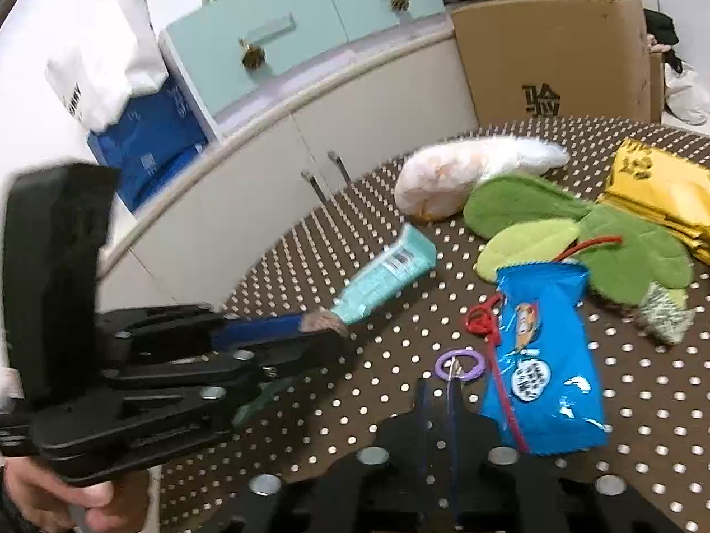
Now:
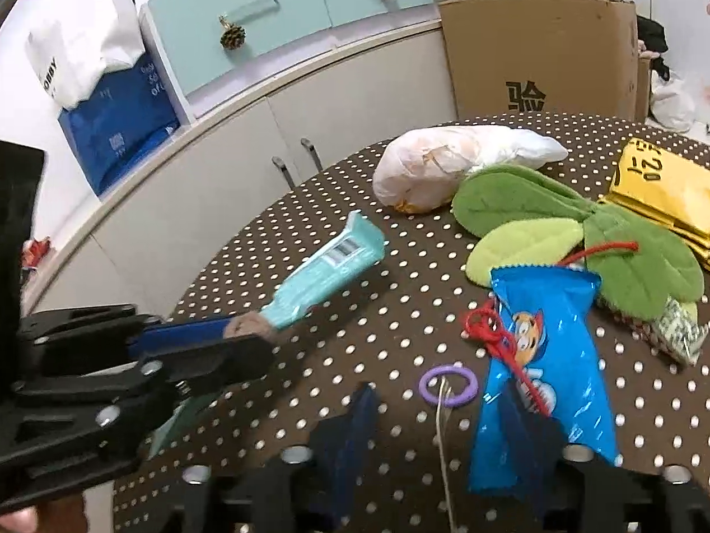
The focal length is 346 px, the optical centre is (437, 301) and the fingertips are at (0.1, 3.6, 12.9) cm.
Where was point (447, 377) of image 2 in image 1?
[458, 359]
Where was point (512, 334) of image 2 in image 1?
[514, 321]
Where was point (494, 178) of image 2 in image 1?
[499, 186]
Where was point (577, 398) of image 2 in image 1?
[568, 374]
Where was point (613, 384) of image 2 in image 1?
[603, 362]
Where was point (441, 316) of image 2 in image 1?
[455, 309]
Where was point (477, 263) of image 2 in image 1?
[485, 262]
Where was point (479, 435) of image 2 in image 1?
[485, 407]
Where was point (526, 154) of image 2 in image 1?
[528, 162]
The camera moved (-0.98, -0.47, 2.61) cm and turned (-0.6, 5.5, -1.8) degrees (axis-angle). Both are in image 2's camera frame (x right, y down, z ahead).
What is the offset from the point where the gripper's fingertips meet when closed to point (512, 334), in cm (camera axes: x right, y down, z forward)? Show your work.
Match in image 1: (514, 321)
Lens distortion: small
With the camera's turn undone = (514, 321) rotated by (0.6, -5.5, 1.8) degrees = (479, 319)
Shift in x = 479 - 512 = -33 px
Pixels from centre = 479 - 437 = 42 px
Depth = (focal length * move right - pixels from centre * move ahead) / shift = (346 * (-0.98) - 42 * 2.61) / (-33) = (-339.08 - 109.62) / (-33) = -448.7 / (-33) = 13.6 cm
Right of the camera = (x - centre x) * depth / focal length = (512 - 437) * 13.6 / 346 = 2.9 cm
Down from the camera = (y - centre y) * depth / focal length = (334 - 301) * 13.6 / 346 = 1.3 cm
Offset = (right, down, depth) - fingertips = (2.9, 1.3, 13.6) - (0.1, 3.6, 12.9) = (2.8, -2.3, 0.7) cm
If I closed now, would that point be between the fingertips? no
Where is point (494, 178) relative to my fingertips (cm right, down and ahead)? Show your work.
Match in image 1: (499, 186)
Lens distortion: small
With the camera's turn undone = (499, 186) rotated by (0.6, -5.5, 1.8) degrees = (469, 185)
Shift in x = 469 - 494 = -25 px
Pixels from centre = 469 - 437 = 32 px
Depth = (focal length * move right - pixels from centre * move ahead) / shift = (346 * (-0.98) - 32 * 2.61) / (-25) = (-339.08 - 83.52) / (-25) = -422.6 / (-25) = 16.9 cm
Right of the camera ≈ 2.9 cm
Down from the camera ≈ -6.3 cm
Offset = (right, down, depth) - fingertips = (2.9, -6.3, 16.9) - (0.1, 3.6, 12.9) = (2.8, -9.9, 4.0) cm
If I closed now, would that point be between the fingertips? no
